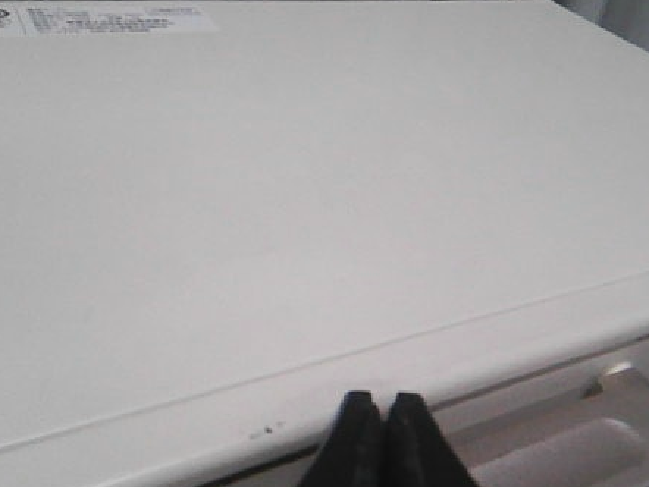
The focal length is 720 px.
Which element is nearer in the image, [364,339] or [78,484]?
[78,484]

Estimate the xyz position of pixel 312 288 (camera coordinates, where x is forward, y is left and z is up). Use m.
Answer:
(0.154, 0.003, -0.009)

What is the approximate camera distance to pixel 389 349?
14.0 cm

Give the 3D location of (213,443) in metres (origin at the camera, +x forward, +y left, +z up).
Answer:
(0.118, 0.018, -0.032)

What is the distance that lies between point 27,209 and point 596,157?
0.530ft

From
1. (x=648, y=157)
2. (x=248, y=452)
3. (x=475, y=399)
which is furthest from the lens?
(x=648, y=157)

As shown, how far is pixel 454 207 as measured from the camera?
0.187 metres

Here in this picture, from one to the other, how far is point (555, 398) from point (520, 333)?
1.9 centimetres

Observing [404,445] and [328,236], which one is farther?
[328,236]

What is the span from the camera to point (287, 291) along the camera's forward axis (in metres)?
0.152

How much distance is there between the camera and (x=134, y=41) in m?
0.252

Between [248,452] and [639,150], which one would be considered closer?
[248,452]

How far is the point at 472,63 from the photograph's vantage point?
0.280m

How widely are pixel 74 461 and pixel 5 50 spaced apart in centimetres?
16.4

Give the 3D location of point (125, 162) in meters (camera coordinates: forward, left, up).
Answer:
(0.187, 0.050, 0.020)

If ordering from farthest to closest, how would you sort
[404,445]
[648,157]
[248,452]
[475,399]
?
[648,157] → [475,399] → [248,452] → [404,445]

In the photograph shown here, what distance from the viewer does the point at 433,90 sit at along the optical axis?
0.829 feet

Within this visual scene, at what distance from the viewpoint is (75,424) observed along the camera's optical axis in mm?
119

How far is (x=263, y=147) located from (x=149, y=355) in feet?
0.278

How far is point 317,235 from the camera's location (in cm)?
16.9

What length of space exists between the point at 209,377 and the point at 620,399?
9.0 centimetres

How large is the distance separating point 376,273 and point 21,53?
0.473ft

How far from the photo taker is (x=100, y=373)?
5.05 inches
